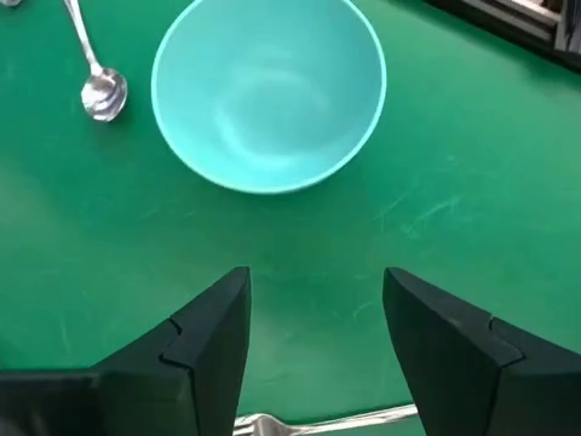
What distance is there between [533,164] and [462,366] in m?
0.295

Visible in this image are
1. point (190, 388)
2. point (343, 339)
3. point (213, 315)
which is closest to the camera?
point (190, 388)

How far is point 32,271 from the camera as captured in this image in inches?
12.02

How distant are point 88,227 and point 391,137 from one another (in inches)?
9.76

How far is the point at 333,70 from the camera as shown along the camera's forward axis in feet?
0.920

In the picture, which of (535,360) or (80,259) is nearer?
(535,360)

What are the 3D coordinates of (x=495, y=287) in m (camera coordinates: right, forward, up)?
(0.154, 0.296, -0.052)

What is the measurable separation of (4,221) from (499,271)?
1.268 ft

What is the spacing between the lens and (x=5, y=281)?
305 millimetres

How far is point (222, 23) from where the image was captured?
0.864ft

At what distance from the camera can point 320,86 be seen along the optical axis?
297mm

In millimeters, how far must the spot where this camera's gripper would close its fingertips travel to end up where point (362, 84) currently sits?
185

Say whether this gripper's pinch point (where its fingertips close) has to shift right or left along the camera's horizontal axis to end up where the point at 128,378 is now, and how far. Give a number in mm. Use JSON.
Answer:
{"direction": "left", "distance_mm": 25}

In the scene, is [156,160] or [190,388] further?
[156,160]

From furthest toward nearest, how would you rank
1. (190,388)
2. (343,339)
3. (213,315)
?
(343,339) > (213,315) > (190,388)

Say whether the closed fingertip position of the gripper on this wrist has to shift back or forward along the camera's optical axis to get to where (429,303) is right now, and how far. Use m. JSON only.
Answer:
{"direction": "back", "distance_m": 0.026}

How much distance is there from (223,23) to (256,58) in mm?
35

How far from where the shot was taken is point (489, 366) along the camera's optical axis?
63mm

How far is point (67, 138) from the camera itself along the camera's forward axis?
0.318 m

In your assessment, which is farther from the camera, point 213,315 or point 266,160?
point 266,160

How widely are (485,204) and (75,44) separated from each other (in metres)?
0.358

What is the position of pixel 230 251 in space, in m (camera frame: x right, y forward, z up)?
(-0.046, 0.304, -0.025)

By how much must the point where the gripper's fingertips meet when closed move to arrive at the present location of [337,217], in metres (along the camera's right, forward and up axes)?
(0.025, 0.195, 0.019)

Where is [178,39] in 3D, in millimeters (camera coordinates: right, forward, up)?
(-72, 252, 114)

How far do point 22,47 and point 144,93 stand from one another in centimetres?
11.3

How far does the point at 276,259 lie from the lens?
0.990 ft

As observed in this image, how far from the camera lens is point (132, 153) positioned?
31.5 cm
